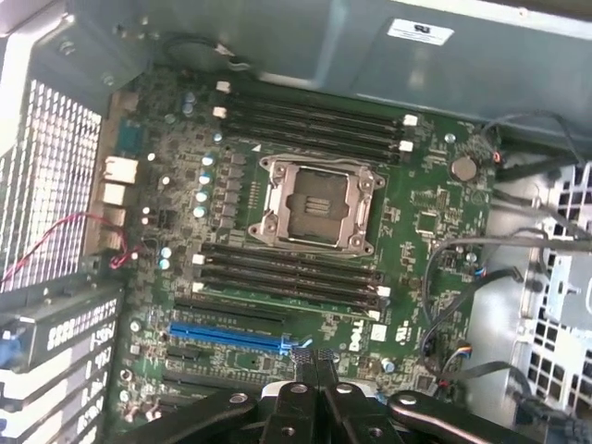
What distance separates the spot at pixel (x=371, y=339) from the camera (mm)? Answer in JSON.
Answer:
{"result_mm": 306}
Depth estimate for the spot at pixel (x=366, y=43), please. [mm] Answer in JSON.
Answer:
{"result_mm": 213}
How far away from the viewer does the motherboard located at (x=425, y=208) sit (mm)? Answer in JSON.
Answer:
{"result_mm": 305}
Looking at this photo, what's the depth of the bare processor socket located at (x=317, y=204) (mm)? Answer in JSON.
Answer:
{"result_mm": 299}
How far would I have to move to get from the motherboard located at (x=425, y=208) to the bare processor socket located at (x=317, y=204) in a straight line (mm)? Answer in JSON.
Answer:
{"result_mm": 91}
distance camera the spot at pixel (x=334, y=345)
[mm] Answer in JSON.
Answer:
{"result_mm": 305}
what depth is the spot at pixel (x=568, y=58) at
[mm] Answer in JSON.
Answer:
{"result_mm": 193}
